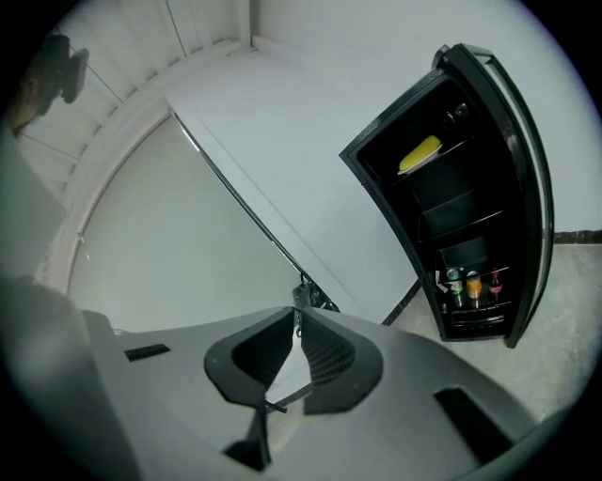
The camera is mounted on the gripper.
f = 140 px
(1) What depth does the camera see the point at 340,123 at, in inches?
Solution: 30.7
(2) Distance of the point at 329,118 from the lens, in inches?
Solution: 30.3
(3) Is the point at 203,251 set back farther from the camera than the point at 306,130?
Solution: Yep
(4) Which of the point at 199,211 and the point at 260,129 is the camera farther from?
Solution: point at 199,211
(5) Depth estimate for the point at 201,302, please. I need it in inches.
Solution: 33.6
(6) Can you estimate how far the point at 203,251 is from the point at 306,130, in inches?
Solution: 40.9
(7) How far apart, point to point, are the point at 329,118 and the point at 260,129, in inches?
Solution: 18.2
